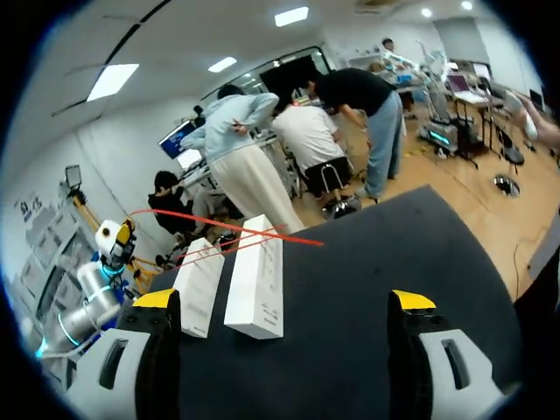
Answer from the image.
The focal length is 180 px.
less depth (the spot at column 258, row 238 vs the spot at column 286, row 204): the spot at column 258, row 238
the spot at column 327, row 328 to the spot at column 153, row 164 dist: 351.3 cm
the spot at column 262, row 110 depth: 83.9 cm
